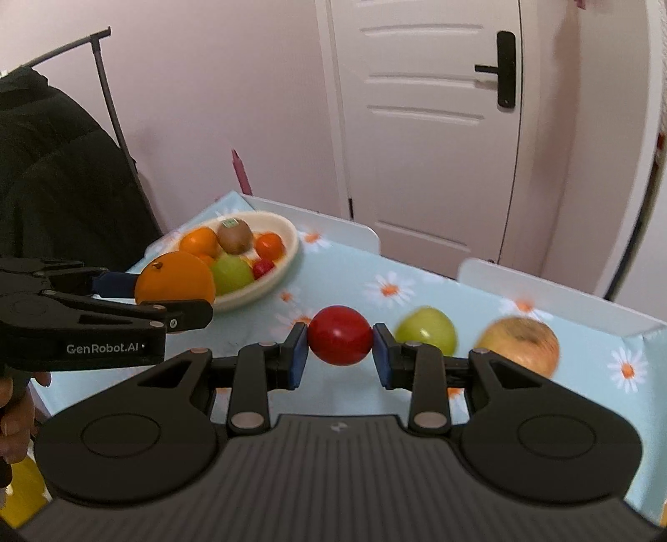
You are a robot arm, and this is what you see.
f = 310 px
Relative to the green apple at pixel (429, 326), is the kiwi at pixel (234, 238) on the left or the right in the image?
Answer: left
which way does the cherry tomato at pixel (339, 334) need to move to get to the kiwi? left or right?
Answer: left
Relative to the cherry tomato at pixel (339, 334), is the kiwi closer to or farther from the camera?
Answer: farther
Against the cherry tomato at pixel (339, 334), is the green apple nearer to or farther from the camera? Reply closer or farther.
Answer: farther
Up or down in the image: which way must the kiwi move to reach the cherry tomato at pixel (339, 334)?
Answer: down
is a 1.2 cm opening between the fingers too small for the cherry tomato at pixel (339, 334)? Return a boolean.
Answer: true
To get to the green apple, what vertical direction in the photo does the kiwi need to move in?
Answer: down
